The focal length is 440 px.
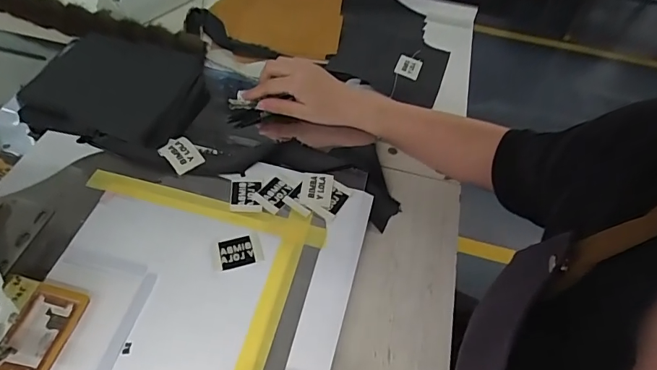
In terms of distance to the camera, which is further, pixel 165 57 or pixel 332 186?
pixel 165 57

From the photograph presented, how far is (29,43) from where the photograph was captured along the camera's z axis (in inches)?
24.52

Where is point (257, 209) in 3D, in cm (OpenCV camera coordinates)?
(-7.6, 2.7, 47.4)

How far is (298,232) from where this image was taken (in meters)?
0.463

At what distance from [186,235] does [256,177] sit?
103 mm

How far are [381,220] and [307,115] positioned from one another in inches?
6.36

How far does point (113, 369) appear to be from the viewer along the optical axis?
14.39 inches

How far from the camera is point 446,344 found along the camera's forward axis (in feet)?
1.398

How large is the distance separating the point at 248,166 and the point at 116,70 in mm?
274

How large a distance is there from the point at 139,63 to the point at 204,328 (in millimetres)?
386

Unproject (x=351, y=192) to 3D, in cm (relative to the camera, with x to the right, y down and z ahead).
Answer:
(2.6, 0.9, 50.5)

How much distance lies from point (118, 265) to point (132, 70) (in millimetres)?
304

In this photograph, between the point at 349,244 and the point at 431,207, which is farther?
the point at 431,207

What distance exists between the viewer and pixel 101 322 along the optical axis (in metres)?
0.389

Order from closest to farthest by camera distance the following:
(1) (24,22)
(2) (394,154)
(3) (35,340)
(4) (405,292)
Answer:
1. (3) (35,340)
2. (4) (405,292)
3. (2) (394,154)
4. (1) (24,22)

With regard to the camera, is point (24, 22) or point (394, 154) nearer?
point (394, 154)

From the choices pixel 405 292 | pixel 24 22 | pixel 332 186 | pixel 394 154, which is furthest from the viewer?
pixel 24 22

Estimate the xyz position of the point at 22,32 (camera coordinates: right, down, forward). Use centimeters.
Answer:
(-46.8, -23.3, 66.5)

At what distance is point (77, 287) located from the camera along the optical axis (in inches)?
15.95

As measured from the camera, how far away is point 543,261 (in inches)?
12.00

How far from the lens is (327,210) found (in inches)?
18.96

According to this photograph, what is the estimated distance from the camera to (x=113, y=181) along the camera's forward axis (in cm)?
47.9

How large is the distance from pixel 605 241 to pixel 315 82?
1.223ft
